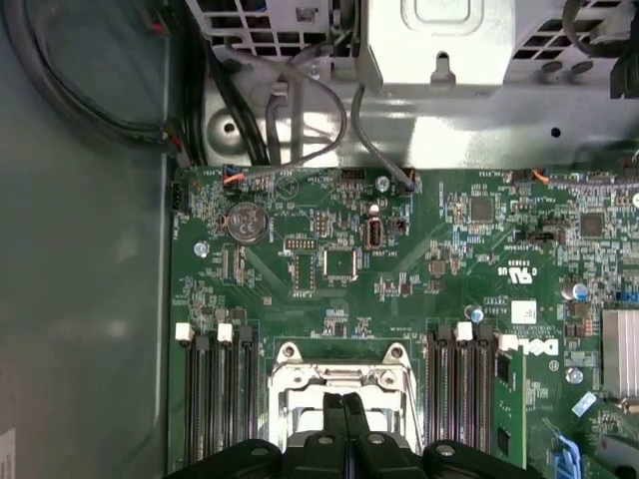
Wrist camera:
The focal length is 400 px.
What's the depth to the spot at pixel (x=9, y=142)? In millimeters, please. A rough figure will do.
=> 102 mm.
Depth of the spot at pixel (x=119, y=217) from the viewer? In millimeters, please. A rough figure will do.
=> 160 mm.
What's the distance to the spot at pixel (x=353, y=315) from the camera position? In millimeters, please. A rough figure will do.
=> 205 mm.
